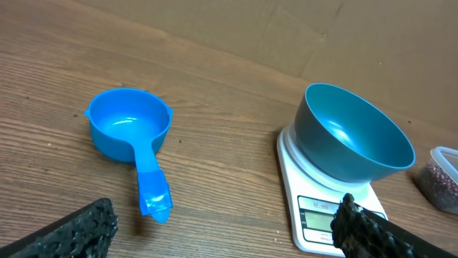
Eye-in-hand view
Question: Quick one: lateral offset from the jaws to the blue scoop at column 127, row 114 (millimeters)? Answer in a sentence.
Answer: Taken left-right from the claw, the blue scoop at column 127, row 114 is located 132 millimeters left.

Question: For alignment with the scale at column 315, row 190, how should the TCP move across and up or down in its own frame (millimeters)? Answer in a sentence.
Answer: Aligning the claw with the scale at column 315, row 190 in the gripper frame takes 115 millimeters right and 137 millimeters down.

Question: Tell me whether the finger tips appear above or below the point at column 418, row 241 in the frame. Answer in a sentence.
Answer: The finger tips appear above the point at column 418, row 241 in the frame.

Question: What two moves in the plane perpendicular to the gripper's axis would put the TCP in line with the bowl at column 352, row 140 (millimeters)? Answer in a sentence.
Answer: The in-plane displacement from the gripper axis to the bowl at column 352, row 140 amounts to 209 millimeters right and 118 millimeters down.

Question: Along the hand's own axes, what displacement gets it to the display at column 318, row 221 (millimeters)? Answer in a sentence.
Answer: Using the gripper's own axes, the move from the fingertips to the display at column 318, row 221 is 108 millimeters right, 151 millimeters down and 133 millimeters forward.

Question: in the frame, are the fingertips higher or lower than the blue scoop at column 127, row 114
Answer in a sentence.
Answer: In the frame, the fingertips appear lower than the blue scoop at column 127, row 114.

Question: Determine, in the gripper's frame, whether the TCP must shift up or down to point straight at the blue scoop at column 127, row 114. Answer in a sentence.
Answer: For pointing at the blue scoop at column 127, row 114, the required vertical shift in the gripper's own frame is down.

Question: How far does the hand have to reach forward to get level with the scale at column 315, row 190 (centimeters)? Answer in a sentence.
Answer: Measured along the approach axis, the fingertips are short of the scale at column 315, row 190 by 17.1 centimeters.

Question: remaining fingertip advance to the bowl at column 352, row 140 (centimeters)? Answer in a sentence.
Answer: The approach depth from the fingertips to the bowl at column 352, row 140 is about 27.5 centimeters.

